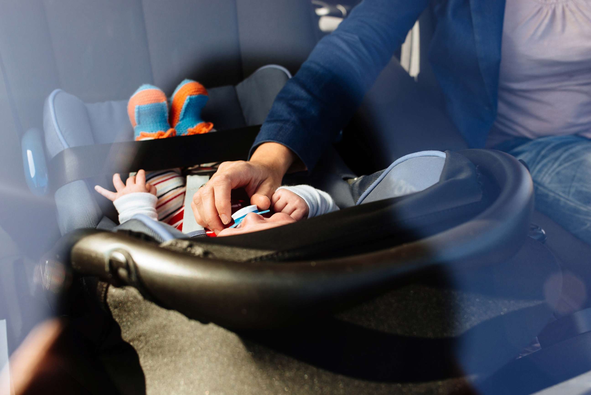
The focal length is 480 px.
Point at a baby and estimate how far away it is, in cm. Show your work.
Location: (172, 184)
Edge pixels: (133, 132), (337, 209)
Size in the image = √((337 - 133)² + (209 - 132)²) = 218 px
True size ≈ 26.3 cm
Distance from the camera = focal length × true size / size in the image = 480 × 26.3 / 218 = 57.9 cm
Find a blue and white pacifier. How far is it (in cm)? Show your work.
Location: (244, 214)
Edge pixels: (229, 227), (269, 209)
Size in the image = √((269 - 229)² + (227 - 209)²) = 44 px
True size ≈ 4.0 cm
Distance from the camera = focal length × true size / size in the image = 480 × 4.0 / 44 = 43.6 cm
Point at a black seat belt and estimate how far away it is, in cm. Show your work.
Location: (149, 155)
Edge pixels: (48, 167), (254, 139)
Size in the image = √((254 - 48)² + (167 - 139)²) = 208 px
True size ≈ 23.9 cm
Distance from the camera = focal length × true size / size in the image = 480 × 23.9 / 208 = 55.2 cm
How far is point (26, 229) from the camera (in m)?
0.634
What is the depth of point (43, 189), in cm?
59.8
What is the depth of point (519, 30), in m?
0.548
